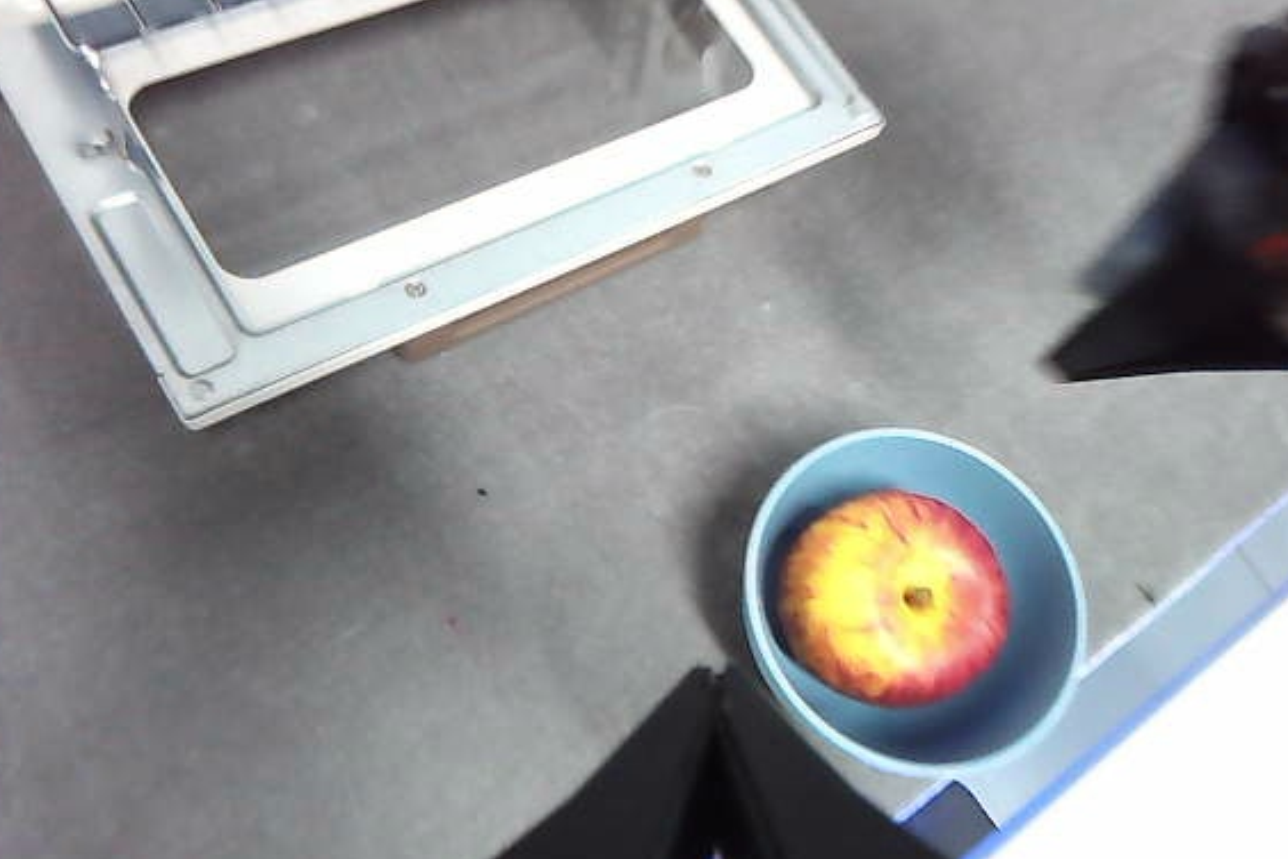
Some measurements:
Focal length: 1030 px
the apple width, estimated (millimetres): 77
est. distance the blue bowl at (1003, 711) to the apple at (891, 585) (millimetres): 64
